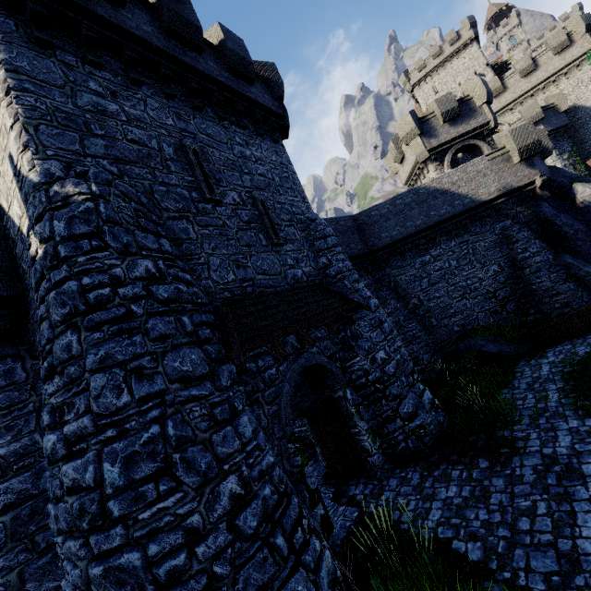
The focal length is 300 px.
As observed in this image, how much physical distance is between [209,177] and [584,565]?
11240 mm

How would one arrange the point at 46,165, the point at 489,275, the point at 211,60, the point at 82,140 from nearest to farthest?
the point at 46,165
the point at 82,140
the point at 211,60
the point at 489,275

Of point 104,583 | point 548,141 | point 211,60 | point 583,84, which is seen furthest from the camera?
point 583,84

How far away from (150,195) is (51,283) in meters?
3.01

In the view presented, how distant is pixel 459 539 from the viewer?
6059 millimetres

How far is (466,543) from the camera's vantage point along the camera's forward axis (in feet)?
19.4

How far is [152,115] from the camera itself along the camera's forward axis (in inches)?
321

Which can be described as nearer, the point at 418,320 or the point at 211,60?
the point at 211,60

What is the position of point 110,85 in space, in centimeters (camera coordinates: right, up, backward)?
(-469, 532, -749)

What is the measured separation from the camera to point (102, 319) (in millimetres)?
4922

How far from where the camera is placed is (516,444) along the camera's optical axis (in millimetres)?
8055

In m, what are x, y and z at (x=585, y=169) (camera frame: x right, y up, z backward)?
(29.41, 12.76, -29.92)

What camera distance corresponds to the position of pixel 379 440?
9.73m

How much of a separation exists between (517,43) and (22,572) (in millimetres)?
121551

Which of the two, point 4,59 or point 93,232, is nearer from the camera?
point 93,232

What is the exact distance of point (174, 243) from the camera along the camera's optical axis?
7.09 m

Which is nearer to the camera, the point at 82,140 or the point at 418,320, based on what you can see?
the point at 82,140

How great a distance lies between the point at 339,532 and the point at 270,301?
6277 mm

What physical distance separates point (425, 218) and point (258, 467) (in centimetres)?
1685

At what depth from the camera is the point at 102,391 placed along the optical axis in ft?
14.9

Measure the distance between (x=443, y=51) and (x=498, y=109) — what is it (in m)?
20.9

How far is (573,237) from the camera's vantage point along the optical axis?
52.6 ft

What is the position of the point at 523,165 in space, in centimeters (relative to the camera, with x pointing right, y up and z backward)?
(1319, 752, -1712)
